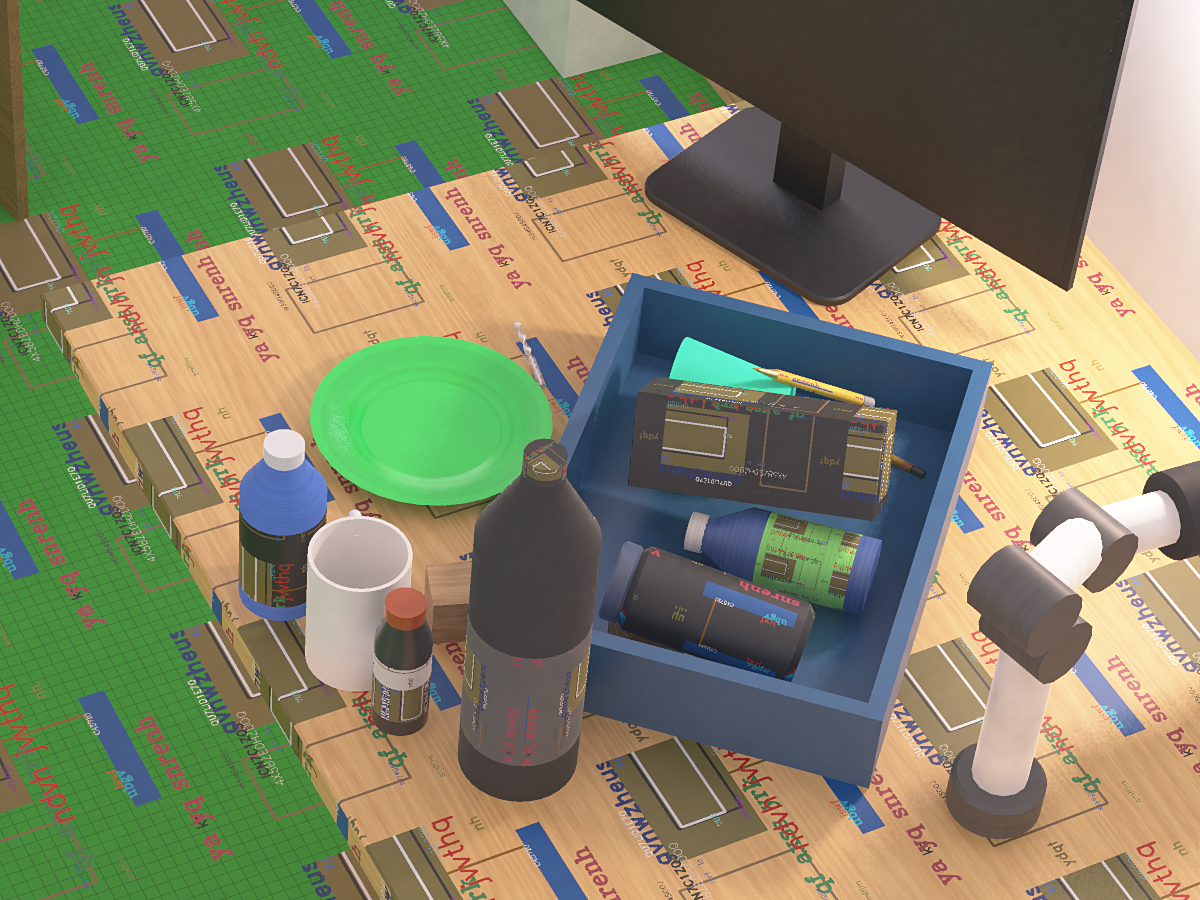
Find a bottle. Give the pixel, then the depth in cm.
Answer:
[279,527], 256.8 cm

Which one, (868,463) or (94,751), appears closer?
(868,463)

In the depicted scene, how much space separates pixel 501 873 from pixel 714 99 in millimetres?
1801

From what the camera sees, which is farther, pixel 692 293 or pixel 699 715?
pixel 692 293

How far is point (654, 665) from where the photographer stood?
8.345 feet

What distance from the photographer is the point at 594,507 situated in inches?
108.13

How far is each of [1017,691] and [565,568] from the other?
33.6cm

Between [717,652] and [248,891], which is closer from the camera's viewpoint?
[717,652]

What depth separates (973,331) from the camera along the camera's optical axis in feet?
9.617

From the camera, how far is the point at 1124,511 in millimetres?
2553

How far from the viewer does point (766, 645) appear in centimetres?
255.6

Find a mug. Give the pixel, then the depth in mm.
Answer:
(351, 595), 2523 mm

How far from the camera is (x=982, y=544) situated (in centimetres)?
275.5

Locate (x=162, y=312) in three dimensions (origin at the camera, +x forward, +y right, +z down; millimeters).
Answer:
(2871, -358, -113)

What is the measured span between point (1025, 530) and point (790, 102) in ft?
1.435

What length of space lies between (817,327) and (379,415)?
0.358m

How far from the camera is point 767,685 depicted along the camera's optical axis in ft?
8.304

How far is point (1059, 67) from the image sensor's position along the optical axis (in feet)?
8.938

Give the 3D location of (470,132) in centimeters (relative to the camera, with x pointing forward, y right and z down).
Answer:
(404.9, -15.0, -36.7)
